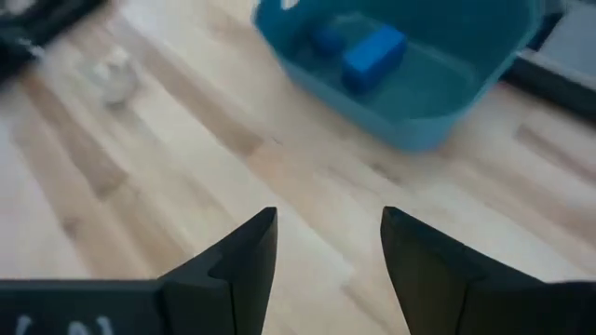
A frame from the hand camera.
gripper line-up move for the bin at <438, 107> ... 4.7 inches right / 0.4 inches up
